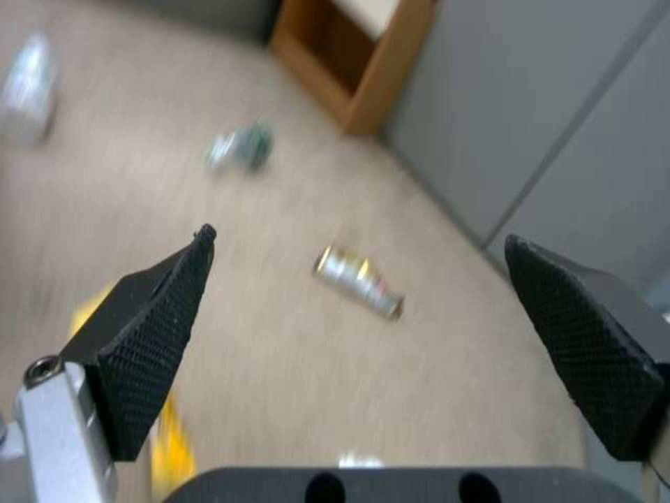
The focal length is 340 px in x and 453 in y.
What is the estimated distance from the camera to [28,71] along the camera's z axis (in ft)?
1.510

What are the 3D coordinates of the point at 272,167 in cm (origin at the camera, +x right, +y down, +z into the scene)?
(-13.0, -13.0, 69.5)

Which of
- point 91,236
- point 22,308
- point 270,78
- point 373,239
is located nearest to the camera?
point 22,308

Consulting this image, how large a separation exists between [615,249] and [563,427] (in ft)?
1.973

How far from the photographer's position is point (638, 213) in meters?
1.012

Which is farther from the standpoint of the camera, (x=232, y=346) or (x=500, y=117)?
(x=500, y=117)

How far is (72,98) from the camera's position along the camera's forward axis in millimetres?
510

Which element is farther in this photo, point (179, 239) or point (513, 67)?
point (513, 67)

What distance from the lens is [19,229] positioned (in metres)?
0.361

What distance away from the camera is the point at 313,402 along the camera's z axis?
16.95 inches

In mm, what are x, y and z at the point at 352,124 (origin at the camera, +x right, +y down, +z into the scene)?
(49, -301, 1070)

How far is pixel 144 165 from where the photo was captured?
51.0cm

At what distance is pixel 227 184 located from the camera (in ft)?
1.933

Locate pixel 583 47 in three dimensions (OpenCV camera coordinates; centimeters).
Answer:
(74.3, -46.4, 101.7)

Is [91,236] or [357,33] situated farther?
[357,33]

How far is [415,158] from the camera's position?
137.2 cm

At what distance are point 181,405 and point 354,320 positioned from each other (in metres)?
0.285

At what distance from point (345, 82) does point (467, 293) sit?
79.6 centimetres

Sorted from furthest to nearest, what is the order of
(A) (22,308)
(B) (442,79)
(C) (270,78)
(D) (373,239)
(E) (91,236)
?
1. (B) (442,79)
2. (C) (270,78)
3. (D) (373,239)
4. (E) (91,236)
5. (A) (22,308)

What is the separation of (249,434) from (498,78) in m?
1.179

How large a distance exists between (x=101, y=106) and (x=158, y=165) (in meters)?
0.118

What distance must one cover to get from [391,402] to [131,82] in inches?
23.78

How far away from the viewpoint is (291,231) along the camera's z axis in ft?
1.996
